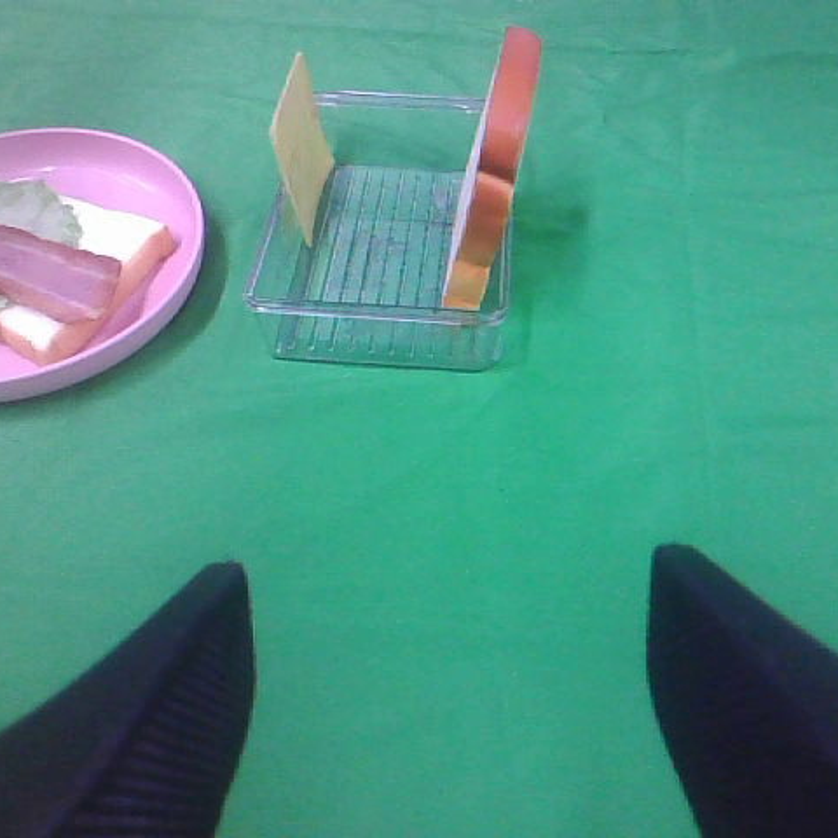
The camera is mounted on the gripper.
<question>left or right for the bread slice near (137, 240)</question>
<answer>left</answer>
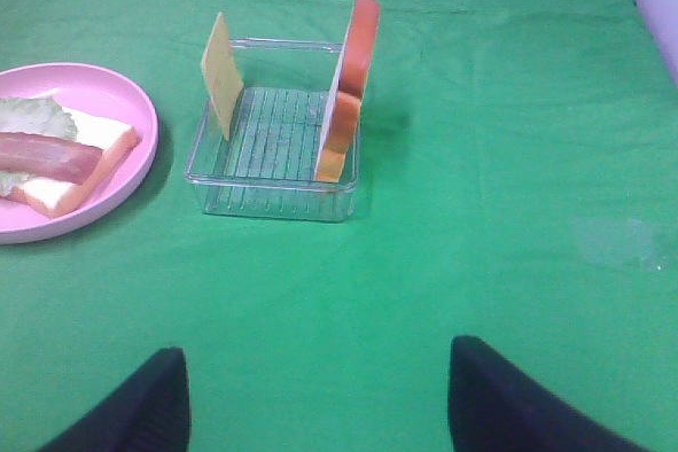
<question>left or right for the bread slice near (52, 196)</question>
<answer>left</answer>
